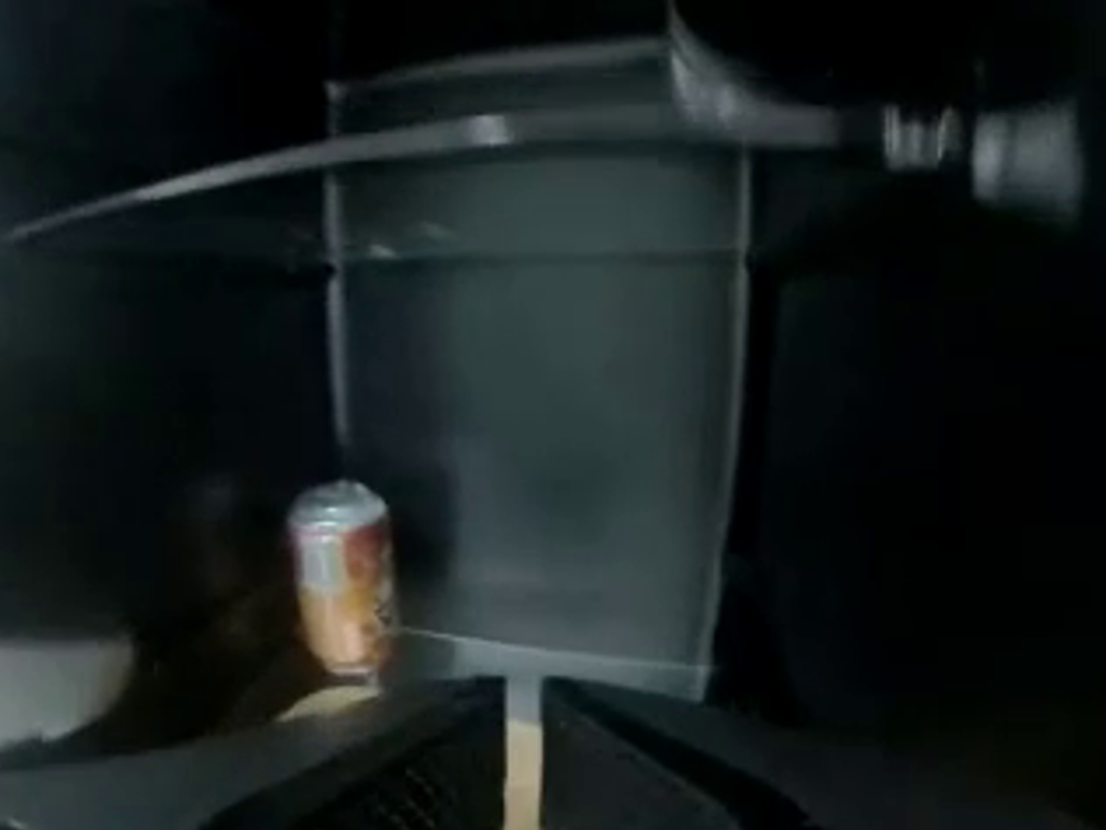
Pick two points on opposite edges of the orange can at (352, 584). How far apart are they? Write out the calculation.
True size ≈ 6.0 cm
Opposite edges: (294, 591), (392, 580)
Size in pixels = √((392 - 294)² + (591 - 580)²) = 99 px
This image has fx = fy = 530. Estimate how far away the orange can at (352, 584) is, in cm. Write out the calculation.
Distance from the camera = focal length × true size / size in pixels = 530 × 6.0 / 99 = 32.1 cm
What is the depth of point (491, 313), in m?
0.34
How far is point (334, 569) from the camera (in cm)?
29.4
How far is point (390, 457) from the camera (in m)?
0.38
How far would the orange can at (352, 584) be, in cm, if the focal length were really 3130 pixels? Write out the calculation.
Distance from the camera = focal length × true size / size in pixels = 3130 × 6.0 / 99 = 189.7 cm
